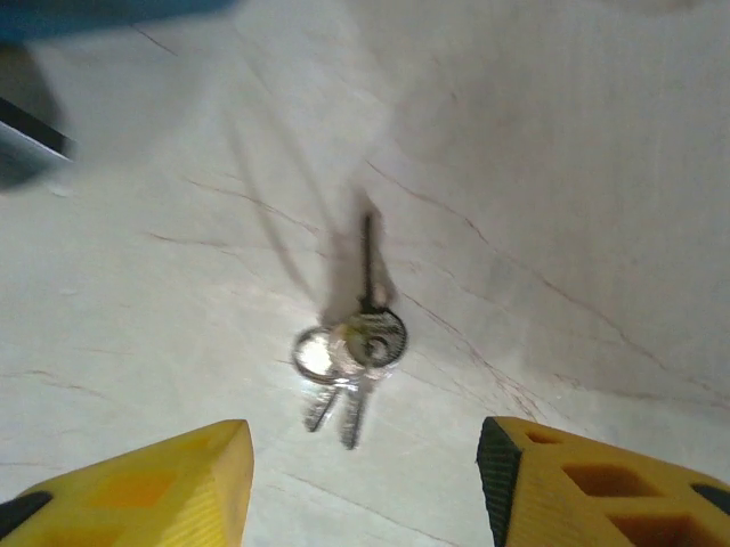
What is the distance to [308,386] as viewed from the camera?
0.13 m

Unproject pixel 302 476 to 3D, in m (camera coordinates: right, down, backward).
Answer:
(-0.018, 0.063, -0.138)

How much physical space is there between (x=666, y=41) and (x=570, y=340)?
0.07m

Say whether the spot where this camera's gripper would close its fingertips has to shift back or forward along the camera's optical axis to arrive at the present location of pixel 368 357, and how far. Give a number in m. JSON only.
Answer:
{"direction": "forward", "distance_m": 0.024}

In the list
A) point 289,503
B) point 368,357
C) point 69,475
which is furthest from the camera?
point 289,503

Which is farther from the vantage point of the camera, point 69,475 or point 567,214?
point 567,214

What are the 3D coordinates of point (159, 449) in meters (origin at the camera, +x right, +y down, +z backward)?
(-0.035, 0.030, -0.077)

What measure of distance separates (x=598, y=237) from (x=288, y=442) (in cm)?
10.3

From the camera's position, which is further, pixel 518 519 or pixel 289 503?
pixel 289 503

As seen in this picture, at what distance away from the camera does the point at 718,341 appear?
0.320 feet

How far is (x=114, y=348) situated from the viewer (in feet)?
0.48

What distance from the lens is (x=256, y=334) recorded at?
12.9 centimetres

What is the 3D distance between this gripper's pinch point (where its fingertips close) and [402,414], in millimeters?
32

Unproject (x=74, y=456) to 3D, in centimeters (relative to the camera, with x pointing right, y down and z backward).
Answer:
(-10.6, 6.7, -16.4)

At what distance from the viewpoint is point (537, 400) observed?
0.11 meters

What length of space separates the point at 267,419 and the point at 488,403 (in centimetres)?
6.6

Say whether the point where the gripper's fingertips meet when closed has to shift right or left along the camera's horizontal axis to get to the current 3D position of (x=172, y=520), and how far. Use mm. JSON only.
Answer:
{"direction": "left", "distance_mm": 26}

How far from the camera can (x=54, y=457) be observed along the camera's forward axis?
168mm

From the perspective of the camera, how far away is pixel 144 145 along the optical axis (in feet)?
0.40

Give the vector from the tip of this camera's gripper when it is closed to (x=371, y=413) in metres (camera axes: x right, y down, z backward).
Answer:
(0.002, 0.004, -0.033)

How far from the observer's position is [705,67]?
0.281 ft

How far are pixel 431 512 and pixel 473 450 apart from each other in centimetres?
2.5

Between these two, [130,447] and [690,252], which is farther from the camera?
[130,447]

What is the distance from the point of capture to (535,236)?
10.2cm

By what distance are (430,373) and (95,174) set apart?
111mm

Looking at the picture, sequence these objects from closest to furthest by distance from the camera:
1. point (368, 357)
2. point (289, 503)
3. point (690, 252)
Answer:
point (690, 252) → point (368, 357) → point (289, 503)

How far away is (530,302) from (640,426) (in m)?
0.04
